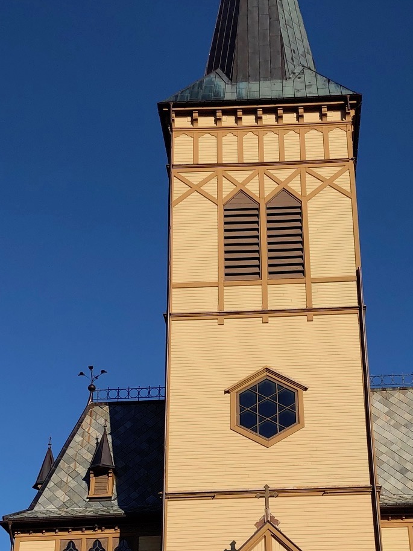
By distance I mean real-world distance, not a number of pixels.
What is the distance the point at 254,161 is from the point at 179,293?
5.15 m

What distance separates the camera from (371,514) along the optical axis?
964 inches

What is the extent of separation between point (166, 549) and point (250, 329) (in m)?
6.89

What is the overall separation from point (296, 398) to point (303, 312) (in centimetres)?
279

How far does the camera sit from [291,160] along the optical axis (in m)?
31.1

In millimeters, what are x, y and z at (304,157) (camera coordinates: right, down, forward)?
(3091, -3661, 31144)

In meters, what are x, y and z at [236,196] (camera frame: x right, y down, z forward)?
(0.94, -2.39, 30.56)

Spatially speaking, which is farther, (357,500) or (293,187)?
(293,187)

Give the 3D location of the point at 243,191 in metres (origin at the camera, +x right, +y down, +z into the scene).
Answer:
(1.15, -2.54, 30.62)

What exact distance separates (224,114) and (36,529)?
14.1 meters

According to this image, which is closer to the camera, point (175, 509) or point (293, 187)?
point (175, 509)

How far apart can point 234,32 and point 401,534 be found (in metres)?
18.4

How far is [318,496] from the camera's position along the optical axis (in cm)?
2490

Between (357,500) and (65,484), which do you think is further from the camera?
(65,484)

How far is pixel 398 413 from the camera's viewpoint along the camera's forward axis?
3175cm

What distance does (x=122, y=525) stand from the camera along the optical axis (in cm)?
2775

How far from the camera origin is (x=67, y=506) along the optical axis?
28.7 metres

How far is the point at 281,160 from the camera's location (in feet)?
102

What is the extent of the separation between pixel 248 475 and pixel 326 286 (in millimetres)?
6317

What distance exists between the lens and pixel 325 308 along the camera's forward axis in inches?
1110

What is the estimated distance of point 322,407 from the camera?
26490mm
